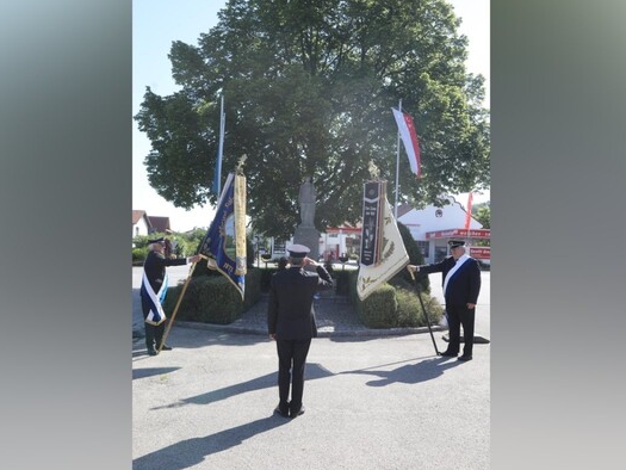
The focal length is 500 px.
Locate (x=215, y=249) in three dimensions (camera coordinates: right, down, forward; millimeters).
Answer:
(-1433, 219, 7320)

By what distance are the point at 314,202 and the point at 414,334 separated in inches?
289

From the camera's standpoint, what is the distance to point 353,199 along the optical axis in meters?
18.4

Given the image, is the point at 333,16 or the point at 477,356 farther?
the point at 333,16

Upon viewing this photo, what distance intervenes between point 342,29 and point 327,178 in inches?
202

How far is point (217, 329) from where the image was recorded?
10.00 metres

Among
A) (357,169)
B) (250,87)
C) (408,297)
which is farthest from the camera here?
(357,169)

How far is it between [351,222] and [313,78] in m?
5.91

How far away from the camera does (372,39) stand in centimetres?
1606

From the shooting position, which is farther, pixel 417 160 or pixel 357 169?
pixel 357 169

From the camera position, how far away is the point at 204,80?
16834mm

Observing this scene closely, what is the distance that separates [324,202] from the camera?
18630mm

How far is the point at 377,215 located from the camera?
813 centimetres

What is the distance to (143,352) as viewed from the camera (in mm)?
8080

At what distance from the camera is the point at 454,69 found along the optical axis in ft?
57.3

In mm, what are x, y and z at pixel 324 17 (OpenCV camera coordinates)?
(382, -6988, 16236)

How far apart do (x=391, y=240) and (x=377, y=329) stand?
8.45ft

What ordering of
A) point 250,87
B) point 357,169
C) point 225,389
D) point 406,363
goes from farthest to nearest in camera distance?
point 357,169 → point 250,87 → point 406,363 → point 225,389

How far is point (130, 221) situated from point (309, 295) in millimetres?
3501

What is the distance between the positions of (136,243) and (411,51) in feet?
97.7

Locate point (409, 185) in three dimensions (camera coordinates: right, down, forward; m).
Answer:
(3.29, -1.68, 17.09)

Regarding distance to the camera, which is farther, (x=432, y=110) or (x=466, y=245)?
(x=432, y=110)

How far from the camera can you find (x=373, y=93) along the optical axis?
15750mm
